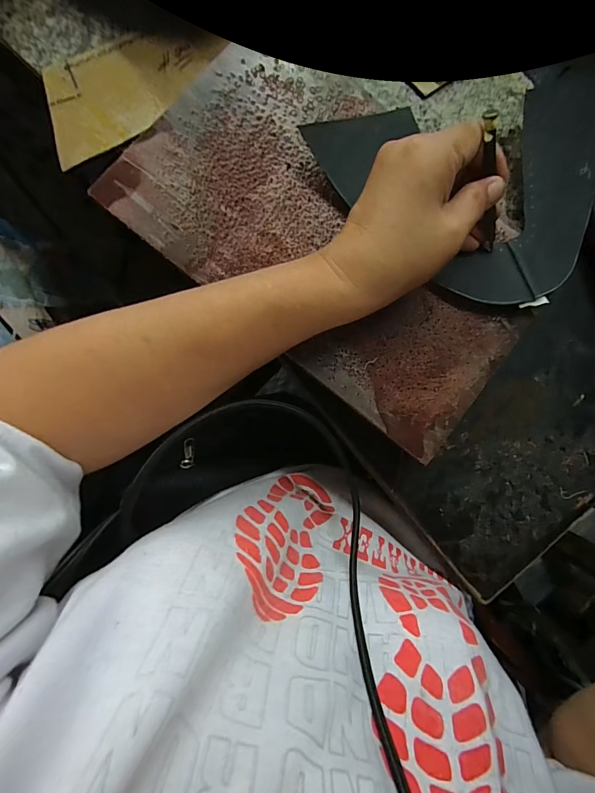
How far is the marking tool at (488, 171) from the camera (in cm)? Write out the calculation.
Opposite edges: (492, 110), (485, 251)
Actual span parallel to the image plane ≈ 8.9 cm
Span in pixels = √((492 − 485)² + (251 − 110)²) = 141 px
Focal length ≈ 380 px
Depth = focal length × actual span / span in pixels = 380 × 8.9 / 141 = 24.0 cm
